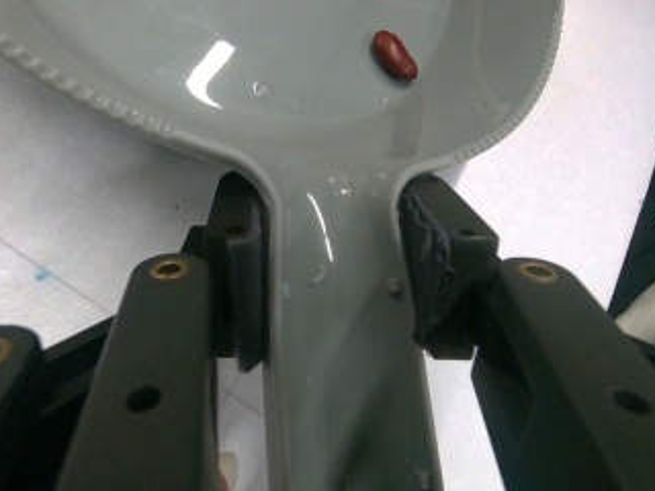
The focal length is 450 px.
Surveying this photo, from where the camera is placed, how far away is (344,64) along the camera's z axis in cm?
13.3

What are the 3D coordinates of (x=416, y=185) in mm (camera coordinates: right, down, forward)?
(19, -13, 97)

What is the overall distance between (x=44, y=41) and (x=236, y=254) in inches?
2.24

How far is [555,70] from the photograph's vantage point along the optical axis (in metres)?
0.183

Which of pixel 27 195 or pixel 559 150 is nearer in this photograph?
pixel 27 195

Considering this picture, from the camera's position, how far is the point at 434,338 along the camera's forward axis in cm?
8.5

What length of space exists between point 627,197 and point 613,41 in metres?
0.072

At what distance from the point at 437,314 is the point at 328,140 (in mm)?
55

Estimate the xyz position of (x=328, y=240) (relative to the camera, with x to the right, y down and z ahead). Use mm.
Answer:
(0, -1, 92)

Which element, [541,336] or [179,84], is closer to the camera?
[541,336]

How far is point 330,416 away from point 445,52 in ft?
0.393

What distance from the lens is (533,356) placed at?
6.4 cm

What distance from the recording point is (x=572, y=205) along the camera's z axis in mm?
173

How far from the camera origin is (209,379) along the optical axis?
5.7cm

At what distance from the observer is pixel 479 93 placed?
12.4 centimetres

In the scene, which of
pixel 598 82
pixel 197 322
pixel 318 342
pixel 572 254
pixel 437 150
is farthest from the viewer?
pixel 598 82

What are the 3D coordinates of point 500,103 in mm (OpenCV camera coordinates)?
(44, -37, 117)

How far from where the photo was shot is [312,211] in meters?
0.093

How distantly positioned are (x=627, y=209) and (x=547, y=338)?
0.156 metres

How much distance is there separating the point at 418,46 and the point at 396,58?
0.016 m

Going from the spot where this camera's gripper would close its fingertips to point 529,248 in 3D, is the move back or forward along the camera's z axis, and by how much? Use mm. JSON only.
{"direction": "forward", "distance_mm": 52}

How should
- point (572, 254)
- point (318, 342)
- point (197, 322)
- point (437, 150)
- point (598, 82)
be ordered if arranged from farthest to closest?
point (598, 82) → point (572, 254) → point (437, 150) → point (318, 342) → point (197, 322)

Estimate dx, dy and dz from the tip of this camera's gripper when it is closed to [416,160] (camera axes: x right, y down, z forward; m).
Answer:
(0.023, -0.015, -0.004)

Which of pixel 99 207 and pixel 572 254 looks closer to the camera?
pixel 99 207

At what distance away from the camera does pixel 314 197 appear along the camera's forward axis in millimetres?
95

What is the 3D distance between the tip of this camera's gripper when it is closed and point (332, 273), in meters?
0.021

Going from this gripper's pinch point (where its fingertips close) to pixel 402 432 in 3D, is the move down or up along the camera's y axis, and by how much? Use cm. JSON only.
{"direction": "down", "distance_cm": 3.7}
